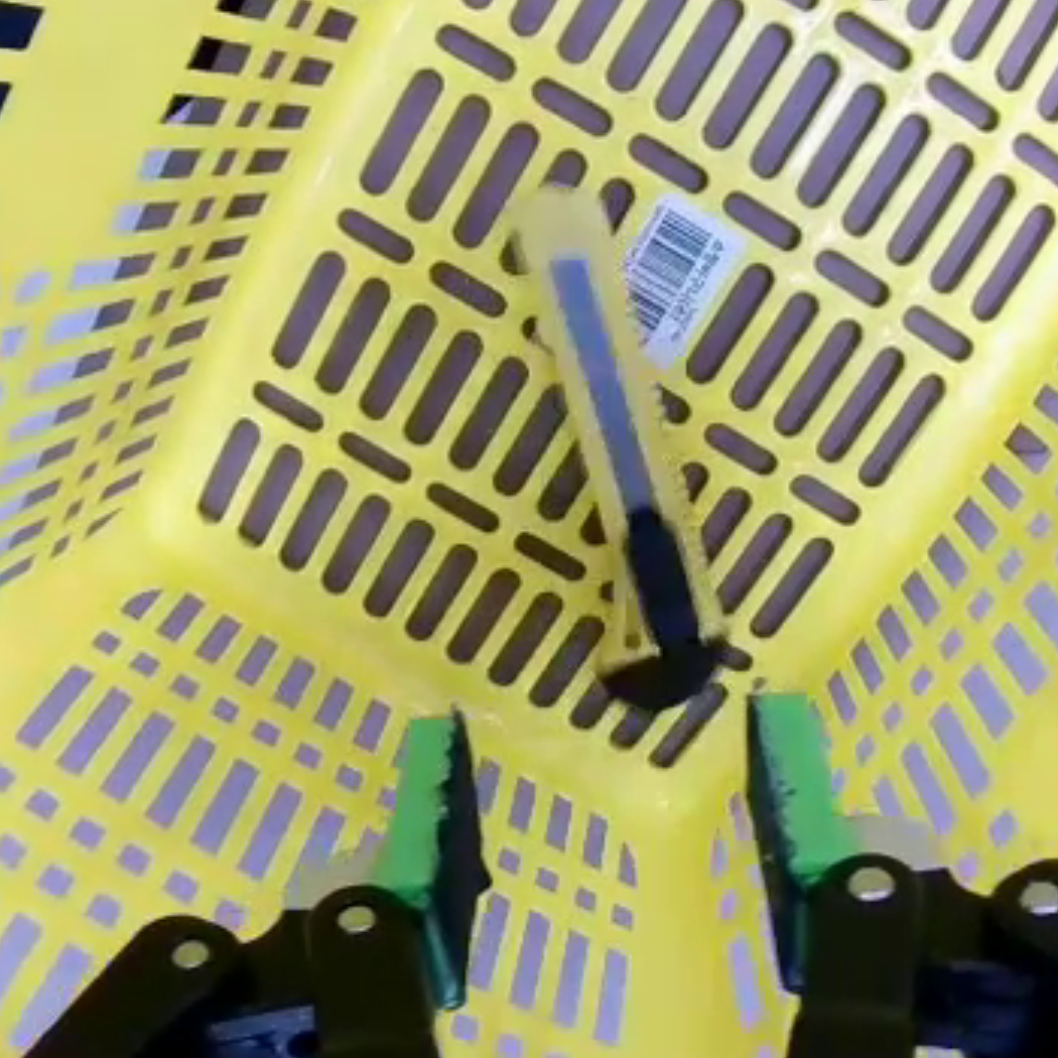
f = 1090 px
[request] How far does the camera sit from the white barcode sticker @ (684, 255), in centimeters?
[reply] 26.8cm
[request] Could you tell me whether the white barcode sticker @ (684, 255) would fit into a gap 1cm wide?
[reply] no
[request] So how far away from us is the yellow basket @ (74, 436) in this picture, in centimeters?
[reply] 23.4cm
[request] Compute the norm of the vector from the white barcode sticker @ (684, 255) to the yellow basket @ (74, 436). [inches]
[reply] 6.0in
